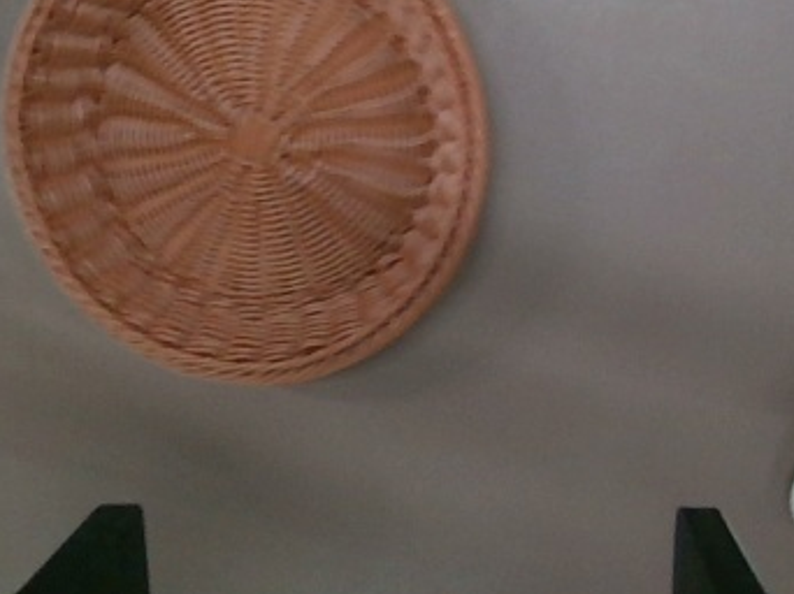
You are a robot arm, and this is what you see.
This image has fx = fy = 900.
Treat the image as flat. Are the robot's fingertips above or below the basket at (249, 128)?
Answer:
The robot's fingertips appear below the basket at (249, 128) in the image.
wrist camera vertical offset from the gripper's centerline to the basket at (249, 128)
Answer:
The basket at (249, 128) is 1.9 inches up.
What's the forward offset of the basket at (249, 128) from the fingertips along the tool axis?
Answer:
Around 16.4 inches forward.
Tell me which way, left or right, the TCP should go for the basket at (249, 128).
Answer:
Pretty sure it's left.
